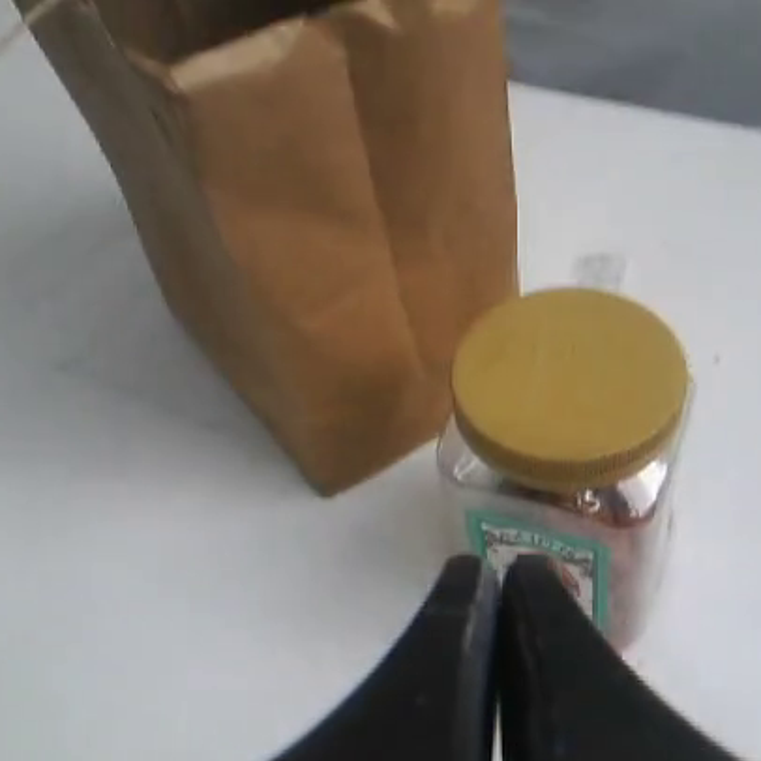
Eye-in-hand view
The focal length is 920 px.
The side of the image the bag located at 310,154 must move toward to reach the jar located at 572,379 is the right.
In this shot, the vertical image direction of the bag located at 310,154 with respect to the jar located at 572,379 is up.
